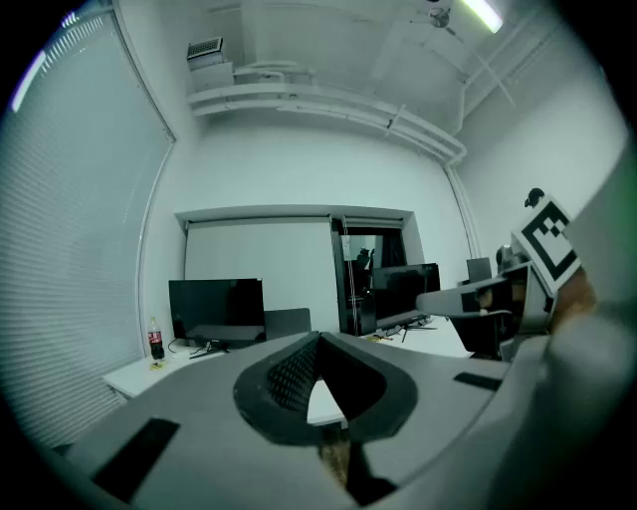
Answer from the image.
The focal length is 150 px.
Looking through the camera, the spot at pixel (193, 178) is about 105 centimeters away.
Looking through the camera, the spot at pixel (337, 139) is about 142 centimeters away.
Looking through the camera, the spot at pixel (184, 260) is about 107 centimeters away.
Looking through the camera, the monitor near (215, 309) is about 74 centimeters away.
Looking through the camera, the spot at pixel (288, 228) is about 125 centimeters away.
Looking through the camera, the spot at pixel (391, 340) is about 82 centimeters away.
